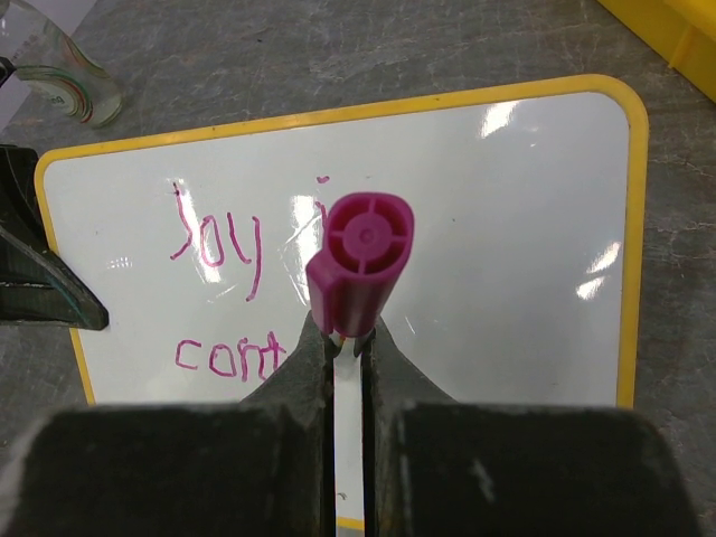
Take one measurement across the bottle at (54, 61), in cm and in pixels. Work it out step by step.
True size ≈ 6.1 cm
Edge pixels: (31, 86), (73, 42)
Size in the image = √((73 - 31)² + (86 - 42)²) = 61 px
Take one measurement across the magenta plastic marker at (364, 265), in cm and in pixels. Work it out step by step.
True size ≈ 1.3 cm
Edge pixels: (322, 248), (397, 279)
Size in the image = √((397 - 322)² + (279 - 248)²) = 81 px
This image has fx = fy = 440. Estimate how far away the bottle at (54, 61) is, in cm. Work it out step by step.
Distance from the camera = focal length · true size / size in the image = 440 · 6.1 / 61 = 44.0 cm
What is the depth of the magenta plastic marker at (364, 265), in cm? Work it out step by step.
Distance from the camera = focal length · true size / size in the image = 440 · 1.3 / 81 = 7.1 cm
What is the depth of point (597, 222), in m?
0.160
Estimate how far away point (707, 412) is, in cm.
22.2
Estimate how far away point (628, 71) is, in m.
0.310
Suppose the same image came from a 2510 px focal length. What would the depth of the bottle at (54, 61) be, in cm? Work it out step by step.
Distance from the camera = focal length · true size / size in the image = 2510 · 6.1 / 61 = 251.0 cm
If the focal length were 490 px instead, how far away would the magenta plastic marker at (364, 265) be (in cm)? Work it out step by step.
Distance from the camera = focal length · true size / size in the image = 490 · 1.3 / 81 = 7.9 cm
